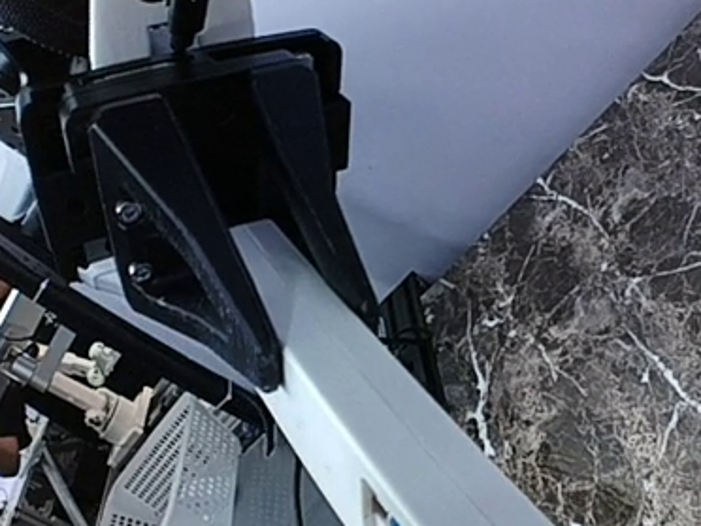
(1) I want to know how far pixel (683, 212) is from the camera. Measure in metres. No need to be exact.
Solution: The depth is 0.46 m.
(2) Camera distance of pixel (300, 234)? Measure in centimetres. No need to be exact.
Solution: Maybe 16 cm.
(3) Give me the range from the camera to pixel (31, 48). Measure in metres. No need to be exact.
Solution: Roughly 0.24 m from the viewpoint.
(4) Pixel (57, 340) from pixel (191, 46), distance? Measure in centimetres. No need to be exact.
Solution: Looks like 85 cm.
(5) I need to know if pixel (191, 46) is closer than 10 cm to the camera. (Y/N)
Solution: N
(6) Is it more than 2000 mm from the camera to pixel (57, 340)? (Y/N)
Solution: N
